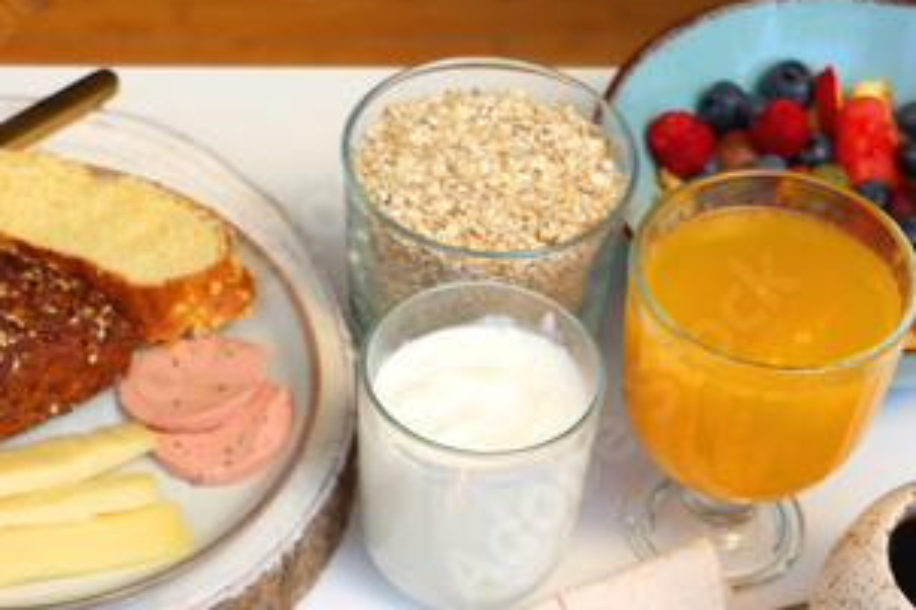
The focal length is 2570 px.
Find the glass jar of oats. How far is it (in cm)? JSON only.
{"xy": [483, 186], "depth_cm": 89.1}
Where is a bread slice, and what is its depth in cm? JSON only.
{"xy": [110, 238], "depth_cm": 92.3}
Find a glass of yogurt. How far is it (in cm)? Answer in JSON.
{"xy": [474, 441], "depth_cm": 84.1}
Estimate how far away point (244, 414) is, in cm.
88.6
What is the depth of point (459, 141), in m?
0.902
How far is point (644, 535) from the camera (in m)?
0.909
